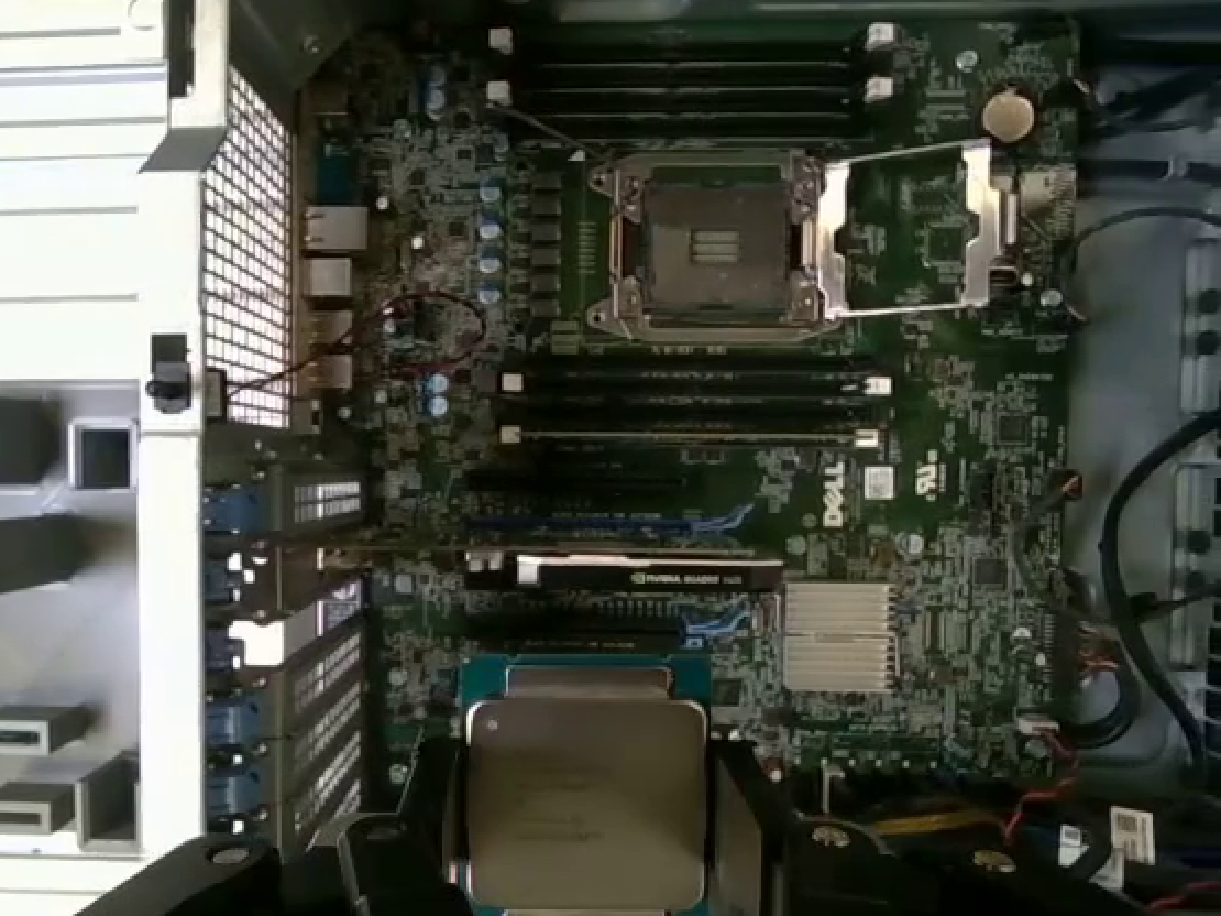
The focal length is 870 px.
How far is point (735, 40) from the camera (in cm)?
35.0
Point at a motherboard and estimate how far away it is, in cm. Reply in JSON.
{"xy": [700, 375], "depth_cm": 35.5}
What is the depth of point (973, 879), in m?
0.107
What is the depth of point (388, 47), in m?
0.358
